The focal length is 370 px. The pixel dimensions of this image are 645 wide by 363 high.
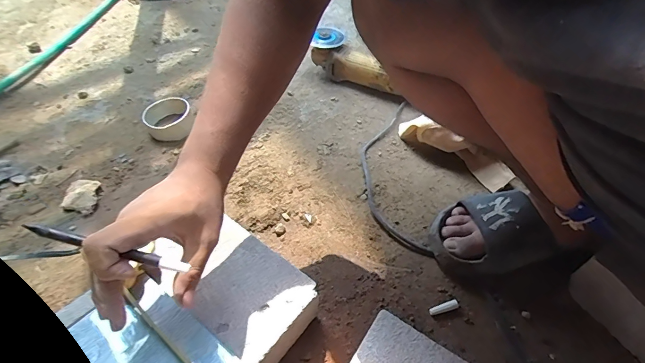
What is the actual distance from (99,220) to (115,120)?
0.268 meters

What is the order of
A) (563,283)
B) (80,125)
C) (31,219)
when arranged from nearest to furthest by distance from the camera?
(563,283)
(31,219)
(80,125)

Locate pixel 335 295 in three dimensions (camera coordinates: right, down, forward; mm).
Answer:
(19, 159, 509)

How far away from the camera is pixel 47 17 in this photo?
1058mm

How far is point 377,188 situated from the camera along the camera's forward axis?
2.084 ft

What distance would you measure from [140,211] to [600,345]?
56.7 cm

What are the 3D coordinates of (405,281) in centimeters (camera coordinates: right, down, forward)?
(11.9, 14.3, 52.3)

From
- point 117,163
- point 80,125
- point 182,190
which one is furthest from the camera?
point 80,125

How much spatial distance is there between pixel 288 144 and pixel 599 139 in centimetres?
54.1

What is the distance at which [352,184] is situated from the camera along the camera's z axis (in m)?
0.644

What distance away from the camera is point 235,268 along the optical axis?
1.442 feet

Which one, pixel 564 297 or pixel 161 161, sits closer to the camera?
pixel 564 297

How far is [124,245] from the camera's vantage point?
0.283 meters

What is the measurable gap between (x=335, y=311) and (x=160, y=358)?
8.83 inches

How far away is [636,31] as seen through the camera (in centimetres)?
14.3

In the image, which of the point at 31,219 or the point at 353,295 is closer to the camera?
the point at 353,295

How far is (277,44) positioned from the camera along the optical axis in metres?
0.376

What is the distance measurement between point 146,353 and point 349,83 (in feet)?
2.174

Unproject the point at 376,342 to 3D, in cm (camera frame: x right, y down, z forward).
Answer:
(5.7, 17.1, 38.8)

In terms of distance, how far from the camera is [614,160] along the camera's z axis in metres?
0.227

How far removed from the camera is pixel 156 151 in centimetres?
68.8

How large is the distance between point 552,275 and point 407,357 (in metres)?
0.284

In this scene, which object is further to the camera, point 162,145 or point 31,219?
point 162,145
